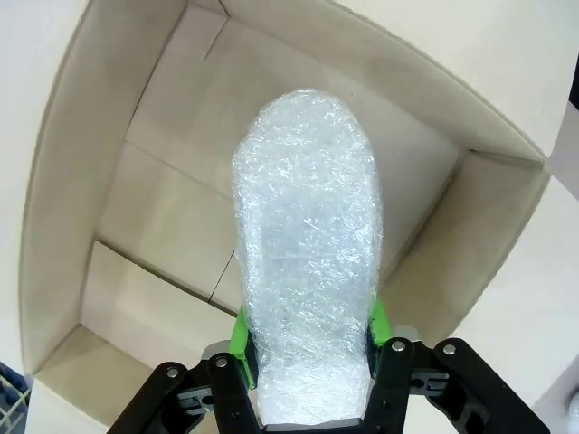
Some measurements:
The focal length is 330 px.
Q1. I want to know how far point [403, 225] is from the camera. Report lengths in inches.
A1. 9.7 in

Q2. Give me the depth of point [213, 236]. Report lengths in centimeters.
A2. 26.0 cm

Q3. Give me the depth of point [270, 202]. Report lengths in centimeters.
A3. 11.4 cm

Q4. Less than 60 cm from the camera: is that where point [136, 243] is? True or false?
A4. true

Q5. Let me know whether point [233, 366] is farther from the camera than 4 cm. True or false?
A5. true

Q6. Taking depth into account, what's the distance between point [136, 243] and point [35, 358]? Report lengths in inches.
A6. 6.2 in

